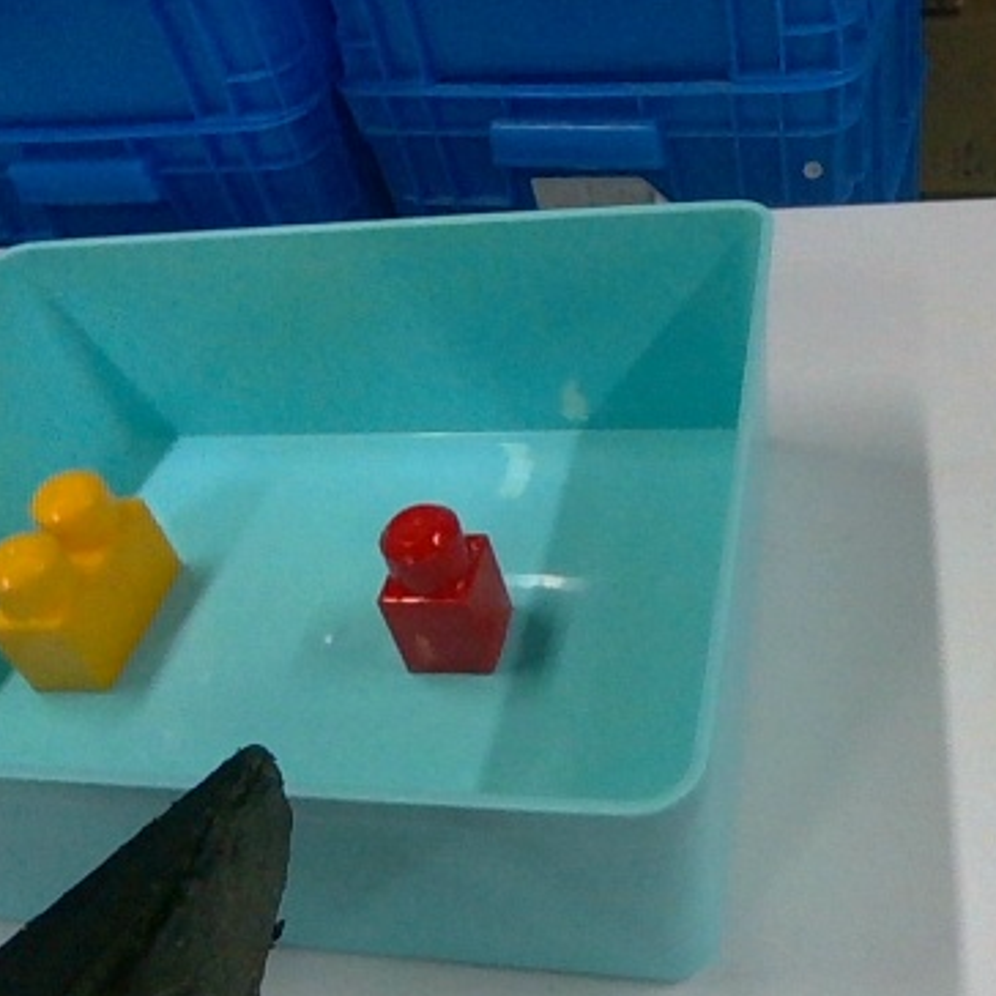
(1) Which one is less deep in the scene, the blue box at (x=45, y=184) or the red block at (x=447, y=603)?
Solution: red block
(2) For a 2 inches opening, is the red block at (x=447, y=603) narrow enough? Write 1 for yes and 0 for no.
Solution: 1
